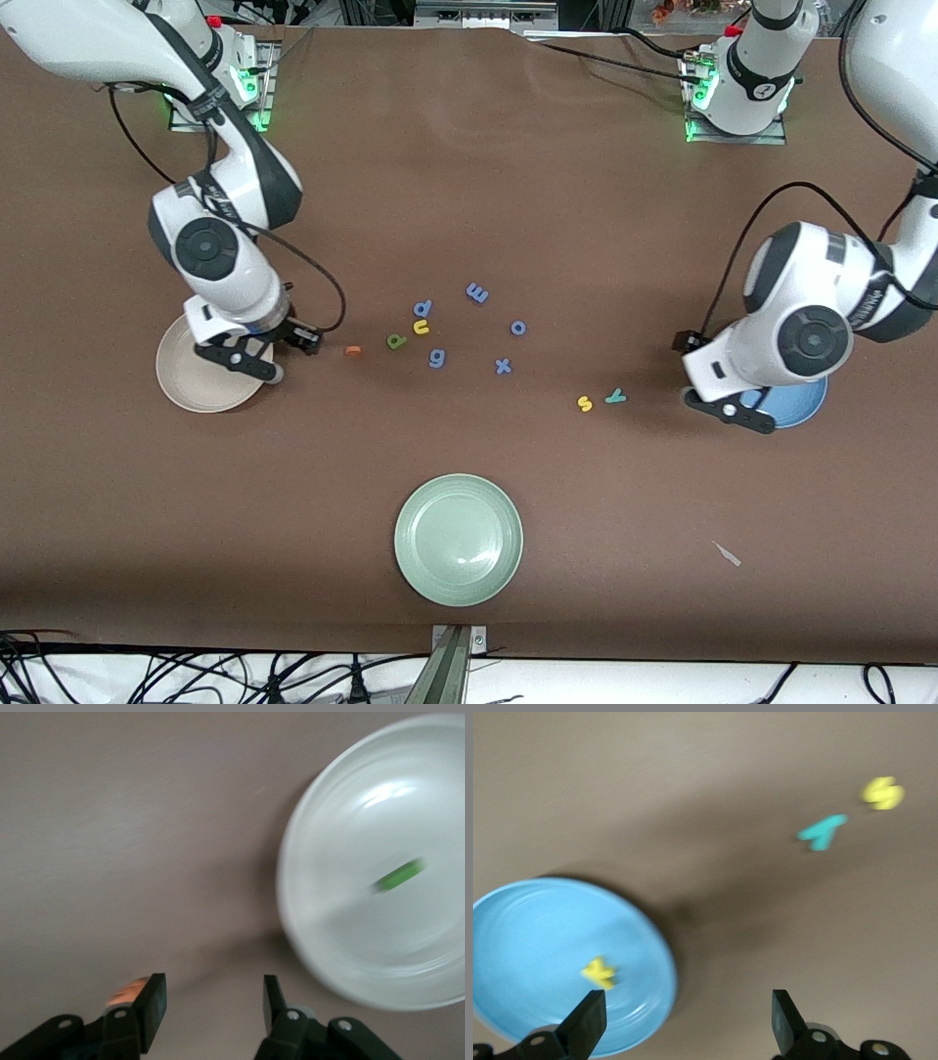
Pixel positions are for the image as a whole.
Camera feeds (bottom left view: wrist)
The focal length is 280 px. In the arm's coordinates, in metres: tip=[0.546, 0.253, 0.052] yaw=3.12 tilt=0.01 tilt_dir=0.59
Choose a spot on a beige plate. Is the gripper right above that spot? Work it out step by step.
Beige plate: at (327, 930)
Going straight down, the gripper lands at: (220, 953)
Gap right in the image ~ 0.082 m
Gap up in the image ~ 0.020 m
Image right, in the arm's axes = (cos(yaw), sin(yaw)) = (cos(3.12), sin(3.12)) = (-1.000, 0.022)
Image up, in the arm's axes = (-sin(yaw), cos(yaw)) = (-0.022, -1.000)
Move = gap right * image right + gap up * image up = 0.082 * (-1.000, 0.022) + 0.020 * (-0.022, -1.000) = (-0.082, -0.018) m
New position = tip + move = (0.546, 0.253) + (-0.082, -0.018) = (0.464, 0.235) m
Length of the move = sqrt((-0.082)**2 + (-0.018)**2) = 0.084 m
Lined up (within 0.02 m)? 0.084 >= 0.02, so no
